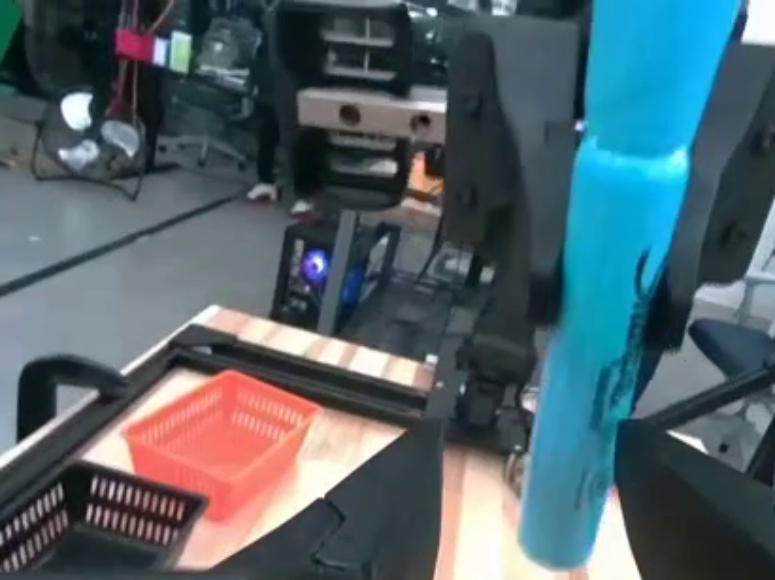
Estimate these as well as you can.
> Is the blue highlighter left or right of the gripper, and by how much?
It's 0.013 m right.
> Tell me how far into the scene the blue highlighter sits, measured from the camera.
Roughly 0.080 m from the viewpoint.
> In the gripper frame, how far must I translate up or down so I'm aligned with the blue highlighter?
Around 0.066 m up, I think.
